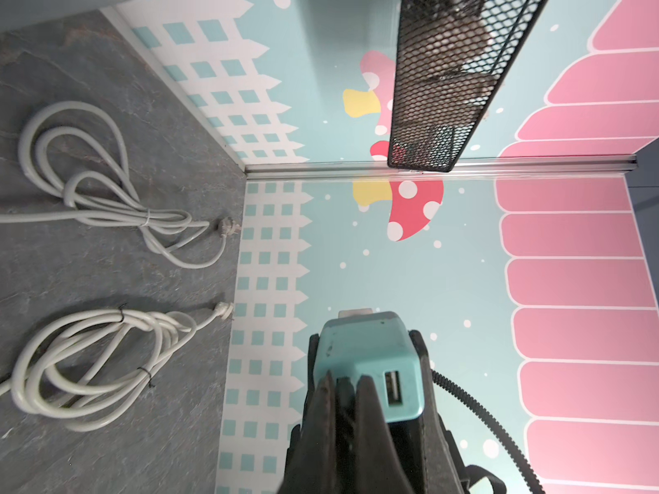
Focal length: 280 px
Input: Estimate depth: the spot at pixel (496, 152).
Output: About 24.9 inches.
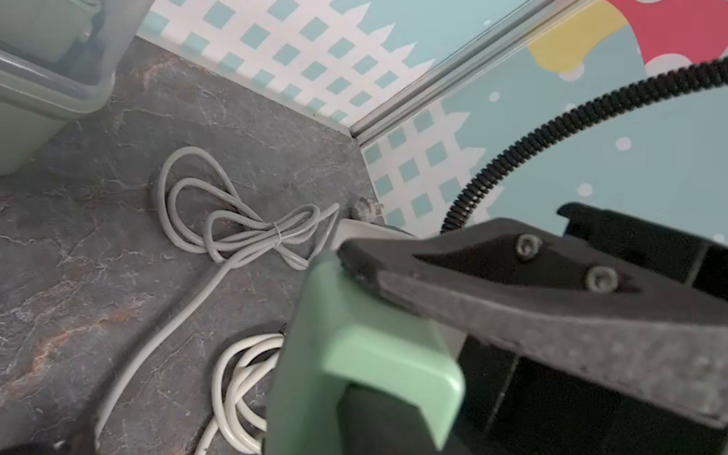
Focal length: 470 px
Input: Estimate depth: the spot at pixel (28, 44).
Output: About 7.6 inches.
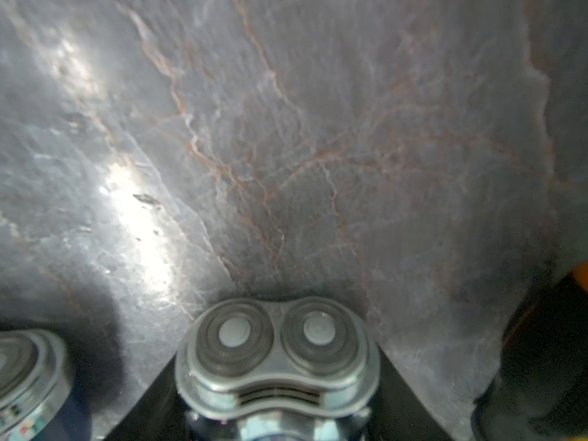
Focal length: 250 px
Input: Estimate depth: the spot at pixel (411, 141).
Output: About 2.6 inches.
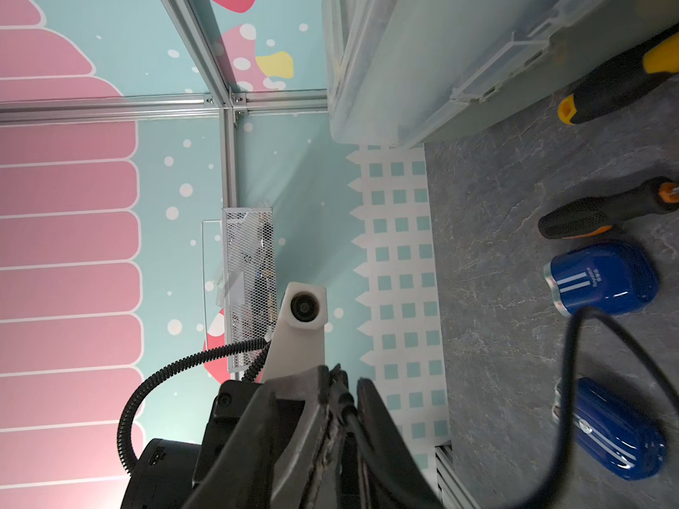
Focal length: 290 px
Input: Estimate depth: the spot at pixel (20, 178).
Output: About 22.2 inches.
